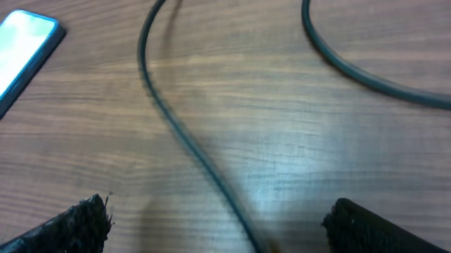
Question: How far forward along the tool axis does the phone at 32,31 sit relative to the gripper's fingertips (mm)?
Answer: 139 millimetres ahead.

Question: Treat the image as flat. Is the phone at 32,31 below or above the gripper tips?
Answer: The phone at 32,31 appears above the gripper tips in the image.

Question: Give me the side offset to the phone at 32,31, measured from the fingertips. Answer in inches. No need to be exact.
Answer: Something like 7 inches to the left.

